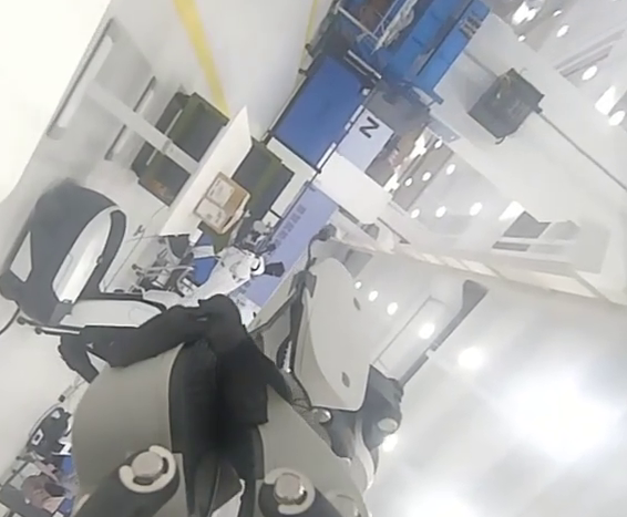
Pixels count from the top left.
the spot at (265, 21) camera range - 3.79m
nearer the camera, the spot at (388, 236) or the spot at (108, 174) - the spot at (108, 174)
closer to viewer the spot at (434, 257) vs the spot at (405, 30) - the spot at (405, 30)
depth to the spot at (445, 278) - 7.46m
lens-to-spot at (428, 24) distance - 5.55m
